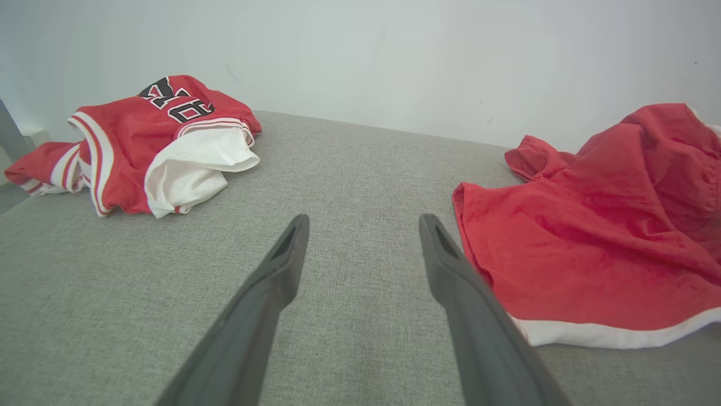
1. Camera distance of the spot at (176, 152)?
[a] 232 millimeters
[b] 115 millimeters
a
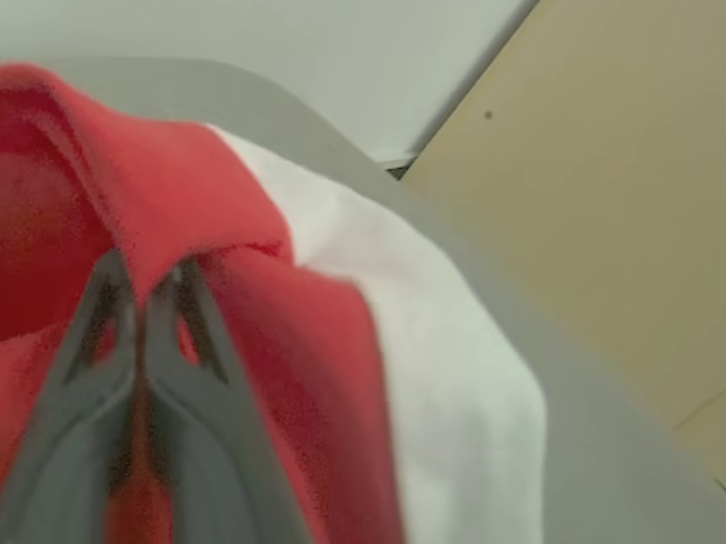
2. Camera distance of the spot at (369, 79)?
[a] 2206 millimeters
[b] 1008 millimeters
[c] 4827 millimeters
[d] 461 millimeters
b
